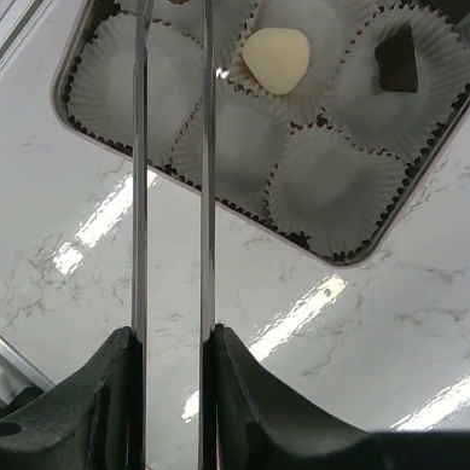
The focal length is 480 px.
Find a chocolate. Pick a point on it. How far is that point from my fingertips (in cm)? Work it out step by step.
Where the fingertips would meet: pixel (172, 340), depth: about 14.9 cm
Chocolate: pixel (395, 52), depth: about 23.5 cm
Ahead = object depth - fingertip depth = 23.5 - 14.9 = 8.6 cm
Right of the fingertips: about 11.1 cm
Down from the fingertips: about -13.3 cm
Straight-line distance = sqrt(ahead^2 + right^2 + down^2) = sqrt(8.6^2 + 11.1^2 + (-13.3)^2) = 19.3 cm
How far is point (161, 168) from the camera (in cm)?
25.2
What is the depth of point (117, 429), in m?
0.102
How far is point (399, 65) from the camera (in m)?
0.236
